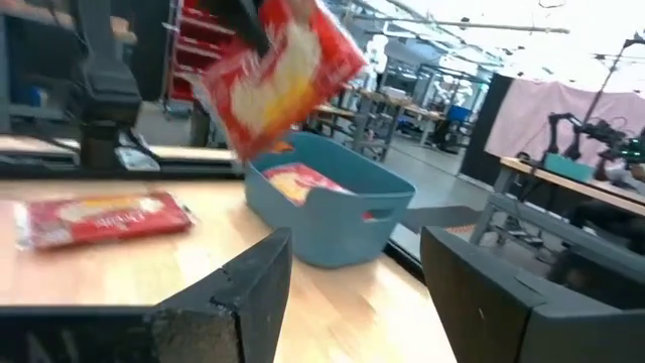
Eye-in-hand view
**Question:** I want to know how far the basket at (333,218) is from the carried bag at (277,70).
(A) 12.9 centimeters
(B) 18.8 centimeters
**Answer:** (B) 18.8 centimeters

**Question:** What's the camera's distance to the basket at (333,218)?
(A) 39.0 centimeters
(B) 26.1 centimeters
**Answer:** (A) 39.0 centimeters

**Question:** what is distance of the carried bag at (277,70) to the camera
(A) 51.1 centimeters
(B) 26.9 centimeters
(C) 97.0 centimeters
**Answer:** (B) 26.9 centimeters

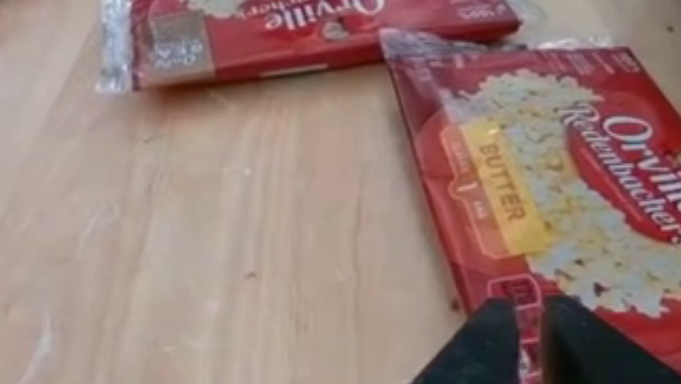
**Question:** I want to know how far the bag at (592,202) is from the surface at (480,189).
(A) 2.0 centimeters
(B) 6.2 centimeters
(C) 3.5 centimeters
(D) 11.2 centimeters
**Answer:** (C) 3.5 centimeters

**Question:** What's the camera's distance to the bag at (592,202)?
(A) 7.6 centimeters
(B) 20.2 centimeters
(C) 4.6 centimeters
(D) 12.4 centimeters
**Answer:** (B) 20.2 centimeters

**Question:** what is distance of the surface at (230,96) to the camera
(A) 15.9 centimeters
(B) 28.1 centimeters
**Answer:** (B) 28.1 centimeters

